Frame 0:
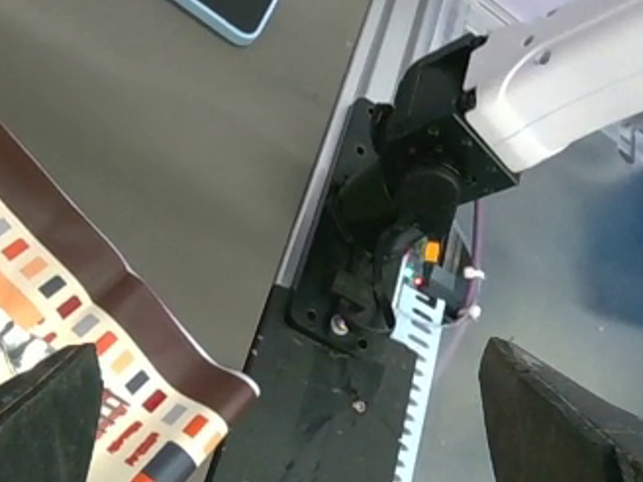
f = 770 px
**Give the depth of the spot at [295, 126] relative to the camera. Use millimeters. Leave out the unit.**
545

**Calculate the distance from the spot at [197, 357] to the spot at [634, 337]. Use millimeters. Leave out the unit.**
409

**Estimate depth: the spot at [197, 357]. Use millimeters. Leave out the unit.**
434

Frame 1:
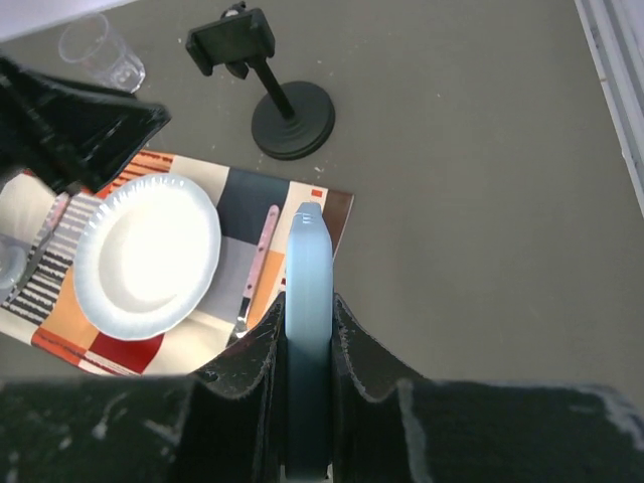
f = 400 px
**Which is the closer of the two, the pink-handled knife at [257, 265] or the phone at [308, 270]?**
phone

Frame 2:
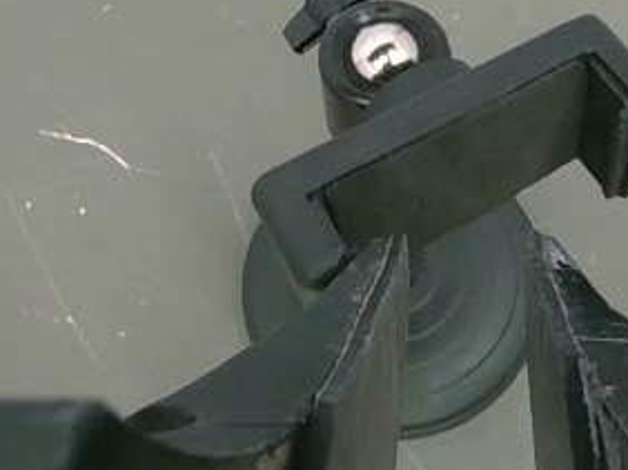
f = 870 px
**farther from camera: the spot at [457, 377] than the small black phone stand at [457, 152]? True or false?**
True

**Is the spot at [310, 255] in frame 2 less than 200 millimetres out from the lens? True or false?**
True

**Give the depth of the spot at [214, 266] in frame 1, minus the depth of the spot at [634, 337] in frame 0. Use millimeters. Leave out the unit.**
-219

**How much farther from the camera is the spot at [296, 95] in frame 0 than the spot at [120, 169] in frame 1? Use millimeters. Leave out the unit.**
268

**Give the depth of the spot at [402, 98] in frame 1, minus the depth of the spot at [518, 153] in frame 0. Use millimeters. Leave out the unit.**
85

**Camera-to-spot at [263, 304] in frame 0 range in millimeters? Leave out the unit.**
475

